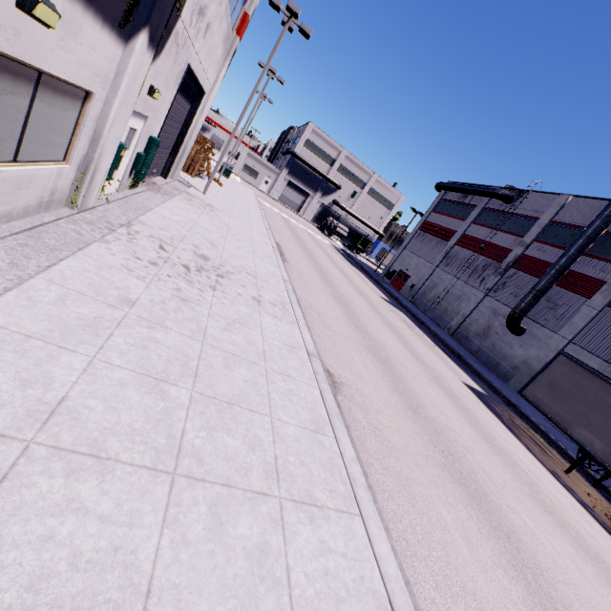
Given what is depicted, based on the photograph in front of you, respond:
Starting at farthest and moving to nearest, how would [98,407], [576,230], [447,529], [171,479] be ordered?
[576,230] > [447,529] > [98,407] > [171,479]

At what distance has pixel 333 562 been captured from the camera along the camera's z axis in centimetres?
326

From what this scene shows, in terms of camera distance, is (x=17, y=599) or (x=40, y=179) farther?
(x=40, y=179)

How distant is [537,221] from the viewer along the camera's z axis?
2647cm

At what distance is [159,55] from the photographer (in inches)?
302

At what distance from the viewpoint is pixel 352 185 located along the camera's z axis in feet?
205

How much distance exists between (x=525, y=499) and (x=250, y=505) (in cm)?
850

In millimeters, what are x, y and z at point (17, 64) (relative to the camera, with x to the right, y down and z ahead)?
(-3741, -3133, 3971)

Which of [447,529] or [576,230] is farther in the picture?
[576,230]

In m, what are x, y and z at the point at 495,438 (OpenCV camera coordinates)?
(6.81, 4.79, 10.98)

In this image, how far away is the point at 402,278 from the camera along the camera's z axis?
3975 cm

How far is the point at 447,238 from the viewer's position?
117 ft

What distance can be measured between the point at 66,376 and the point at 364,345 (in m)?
9.59

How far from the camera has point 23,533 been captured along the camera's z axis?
2145 millimetres

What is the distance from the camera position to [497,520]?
638 centimetres

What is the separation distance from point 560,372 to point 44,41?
19.3 meters

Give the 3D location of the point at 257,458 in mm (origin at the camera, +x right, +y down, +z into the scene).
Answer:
(-608, 1931, 3850)

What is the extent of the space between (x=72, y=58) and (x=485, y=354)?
29.0 metres

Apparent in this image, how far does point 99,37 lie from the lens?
5.06 meters

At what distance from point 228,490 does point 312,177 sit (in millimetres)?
63455

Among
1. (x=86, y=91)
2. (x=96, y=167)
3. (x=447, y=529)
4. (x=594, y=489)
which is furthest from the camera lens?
(x=594, y=489)

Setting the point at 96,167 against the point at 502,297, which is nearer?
the point at 96,167

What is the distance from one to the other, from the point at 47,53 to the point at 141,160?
6019 millimetres
